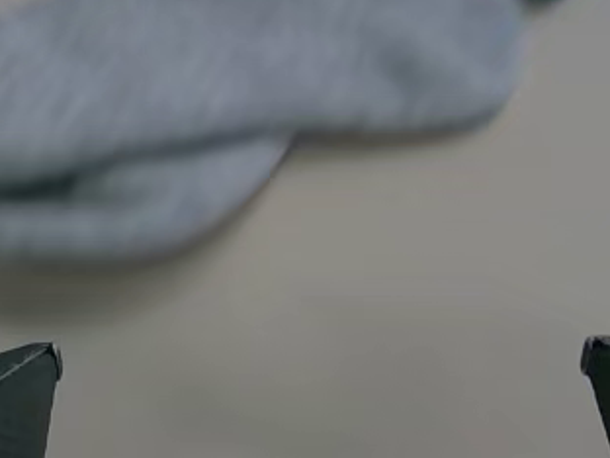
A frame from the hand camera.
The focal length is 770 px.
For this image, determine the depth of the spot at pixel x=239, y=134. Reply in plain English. The range from the camera to the spot at pixel x=239, y=134 is 187 mm.
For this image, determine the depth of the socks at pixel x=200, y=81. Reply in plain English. The range from the camera to the socks at pixel x=200, y=81 is 197 mm.
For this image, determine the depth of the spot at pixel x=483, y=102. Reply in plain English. The range from the camera to the spot at pixel x=483, y=102 is 197 mm.
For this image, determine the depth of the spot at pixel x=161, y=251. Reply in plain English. The range from the camera to the spot at pixel x=161, y=251 is 173 mm.
